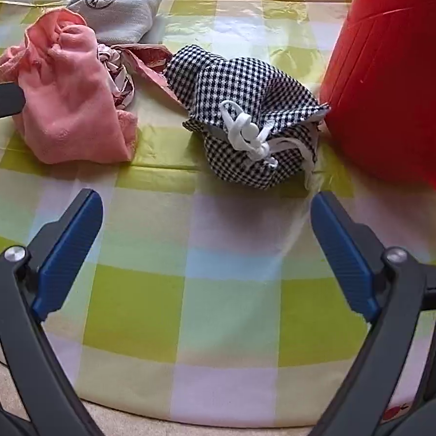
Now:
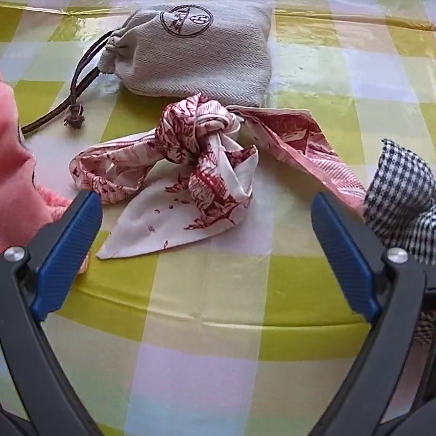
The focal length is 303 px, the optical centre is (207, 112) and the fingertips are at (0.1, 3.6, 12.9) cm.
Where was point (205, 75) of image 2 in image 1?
[107, 30]
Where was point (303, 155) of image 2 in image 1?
[160, 72]
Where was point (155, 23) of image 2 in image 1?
[81, 2]
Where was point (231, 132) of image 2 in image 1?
[112, 60]
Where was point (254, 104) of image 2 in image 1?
[131, 43]
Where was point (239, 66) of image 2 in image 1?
[128, 24]
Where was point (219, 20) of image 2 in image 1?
out of view
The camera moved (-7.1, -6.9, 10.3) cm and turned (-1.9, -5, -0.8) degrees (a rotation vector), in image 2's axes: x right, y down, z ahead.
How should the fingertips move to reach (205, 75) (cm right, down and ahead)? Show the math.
Match in image 1: (107, 30)
Lens distortion: too large to triangulate
Estimated depth ≈ 18.4 cm
Right of the camera = (x − centre x) × depth / focal length = (205 − 207) × 18.4 / 303 = -0.1 cm
Down from the camera = (y − centre y) × depth / focal length = (75 − 112) × 18.4 / 303 = -2.2 cm
Offset = (right, down, depth) − fingertips = (-0.1, -2.2, 18.4) − (0.1, 3.6, 12.9) = (-0.2, -5.8, 5.5) cm
Between the fingers? no
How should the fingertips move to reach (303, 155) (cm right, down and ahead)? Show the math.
Match in image 1: (160, 72)
Lens distortion: small
With the camera's turn undone = (160, 72) rotated by (1.9, 5, 0.8) degrees = (187, 62)
Shift in x = 187 − 303 = -116 px
Pixels from centre = 187 − 207 = -20 px
Depth = (focal length × move right − pixels from centre × move ahead) / shift = (303 × (-7.1) − (-20) × 10.3) / (-116) = (-2151.3 − (-206)) / (-116) = -1945.3 / (-116) = 16.8 cm
Right of the camera ≈ 5.6 cm
Down from the camera ≈ 2.5 cm
Offset = (right, down, depth) − fingertips = (5.6, 2.5, 16.8) − (0.1, 3.6, 12.9) = (5.5, -1.1, 3.9) cm
Between the fingers? no
